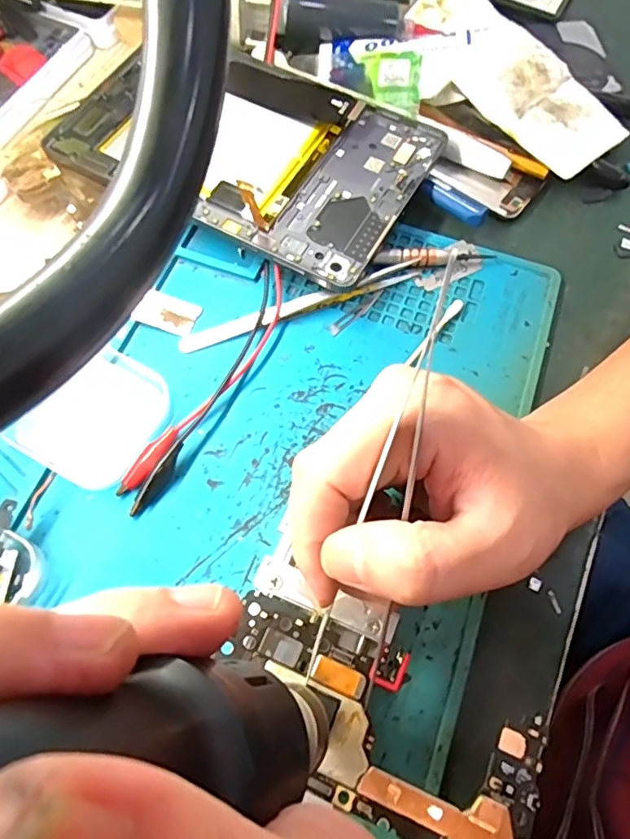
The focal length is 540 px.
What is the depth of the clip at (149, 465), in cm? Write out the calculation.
Opposite edges: (174, 427), (120, 495)
Physical size ≈ 4.1 cm
Apparent size = √((174 - 120)² + (495 - 427)²) = 87 px
Distance from the camera = focal length · physical size / apparent size = 540 · 4.1 / 87 = 25.4 cm
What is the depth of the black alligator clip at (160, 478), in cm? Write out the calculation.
Opposite edges: (183, 440), (131, 517)
Physical size ≈ 4.3 cm
Apparent size = √((183 - 131)² + (517 - 440)²) = 93 px
Distance from the camera = focal length · physical size / apparent size = 540 · 4.3 / 93 = 25.0 cm
